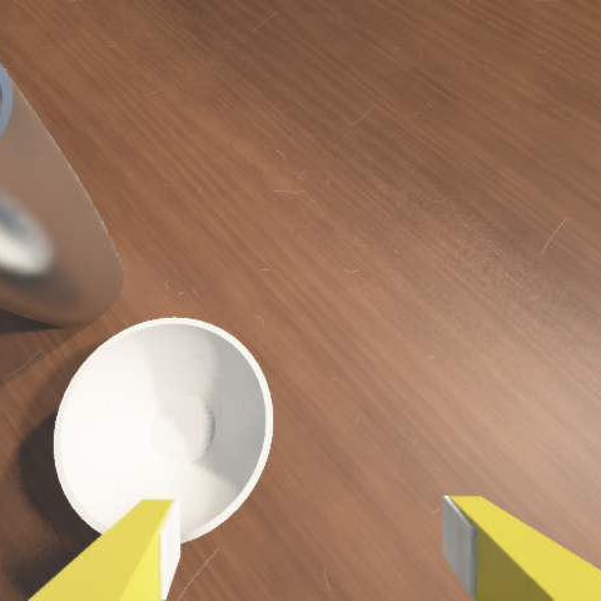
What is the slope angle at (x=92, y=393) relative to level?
56 degrees
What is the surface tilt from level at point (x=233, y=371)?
52 degrees
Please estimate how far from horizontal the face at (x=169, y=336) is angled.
58 degrees
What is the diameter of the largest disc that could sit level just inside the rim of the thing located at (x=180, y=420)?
0.099 m
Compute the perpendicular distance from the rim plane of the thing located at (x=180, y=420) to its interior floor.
0.038 m
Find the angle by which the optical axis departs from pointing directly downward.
22 degrees
